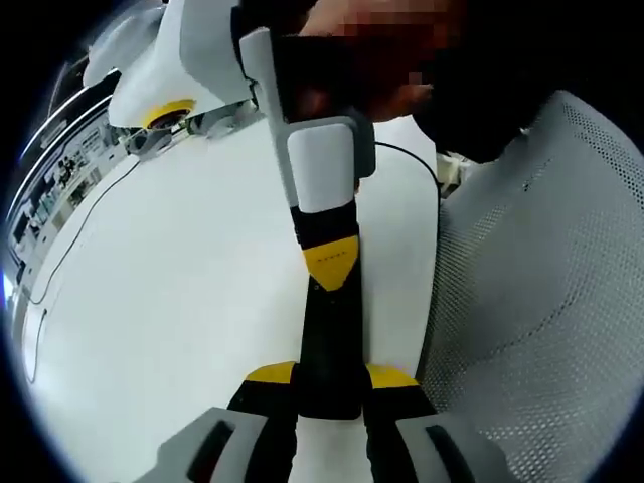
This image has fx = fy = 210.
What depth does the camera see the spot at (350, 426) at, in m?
Depth: 0.10 metres.
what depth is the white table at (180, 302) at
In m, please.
I'd estimate 0.15 metres.
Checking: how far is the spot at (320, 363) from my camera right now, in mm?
117 millimetres, roughly.
